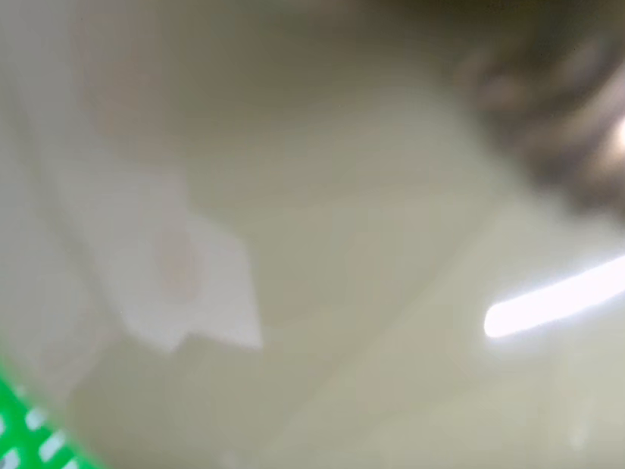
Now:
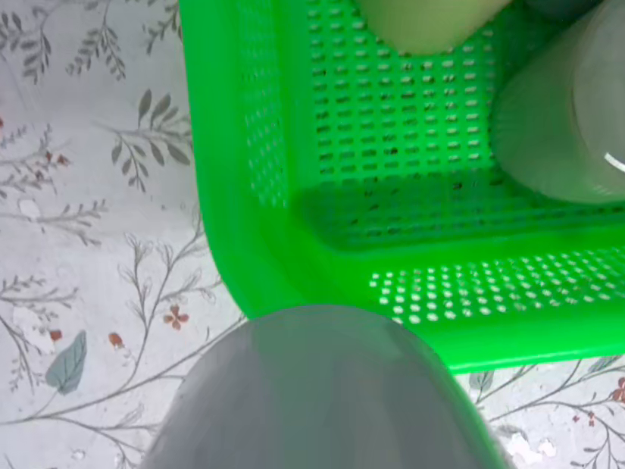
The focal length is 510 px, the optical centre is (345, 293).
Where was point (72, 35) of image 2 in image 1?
out of view
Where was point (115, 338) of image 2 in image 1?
out of view
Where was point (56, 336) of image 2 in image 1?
out of view
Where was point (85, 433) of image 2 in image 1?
out of view
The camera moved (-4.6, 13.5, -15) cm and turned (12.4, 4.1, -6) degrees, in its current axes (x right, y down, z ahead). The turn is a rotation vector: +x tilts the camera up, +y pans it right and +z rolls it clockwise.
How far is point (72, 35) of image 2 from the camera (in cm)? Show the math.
Match in image 1: out of view, so can't triangulate
Depth by eye ≈ 25.2 cm
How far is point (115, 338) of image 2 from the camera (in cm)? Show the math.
Match in image 1: out of view, so can't triangulate
Depth by eye ≈ 26.8 cm
